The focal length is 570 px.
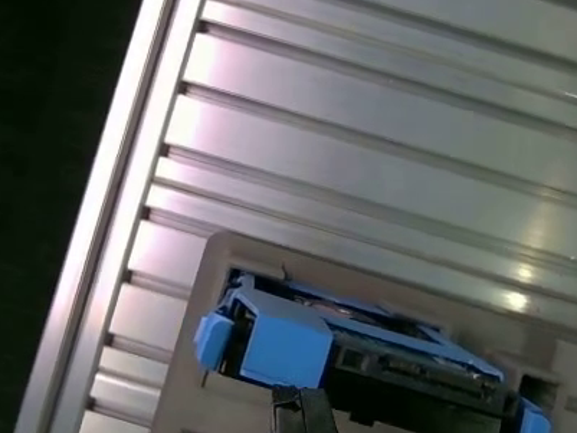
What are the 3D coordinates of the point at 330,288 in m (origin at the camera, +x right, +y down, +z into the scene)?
(0.024, 0.042, 0.339)

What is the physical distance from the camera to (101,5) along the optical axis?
1.124 m

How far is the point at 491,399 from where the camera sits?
0.196 m

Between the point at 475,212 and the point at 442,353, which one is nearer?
the point at 442,353

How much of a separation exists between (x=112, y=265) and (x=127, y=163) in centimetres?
6.3

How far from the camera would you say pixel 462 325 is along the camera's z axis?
0.346m

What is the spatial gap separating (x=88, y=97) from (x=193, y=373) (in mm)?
925

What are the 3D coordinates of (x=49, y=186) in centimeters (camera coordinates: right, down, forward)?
(-48.1, -6.1, 112.3)

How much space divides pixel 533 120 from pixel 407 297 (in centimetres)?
13.4

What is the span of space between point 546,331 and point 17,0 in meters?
1.165

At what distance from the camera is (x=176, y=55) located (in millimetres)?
340

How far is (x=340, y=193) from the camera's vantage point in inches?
13.68

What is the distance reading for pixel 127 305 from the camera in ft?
1.123

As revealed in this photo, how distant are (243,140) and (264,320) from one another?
0.177 meters

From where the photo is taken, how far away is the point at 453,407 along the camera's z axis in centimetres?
19.5

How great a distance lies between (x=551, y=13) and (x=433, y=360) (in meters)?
0.251

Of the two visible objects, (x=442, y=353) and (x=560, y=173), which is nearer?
(x=442, y=353)

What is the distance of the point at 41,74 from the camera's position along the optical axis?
1122mm

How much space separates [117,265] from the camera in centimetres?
34.1

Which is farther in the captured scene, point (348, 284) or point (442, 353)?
point (348, 284)

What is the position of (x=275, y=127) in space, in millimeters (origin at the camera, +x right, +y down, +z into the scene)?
(-8, -54, 345)
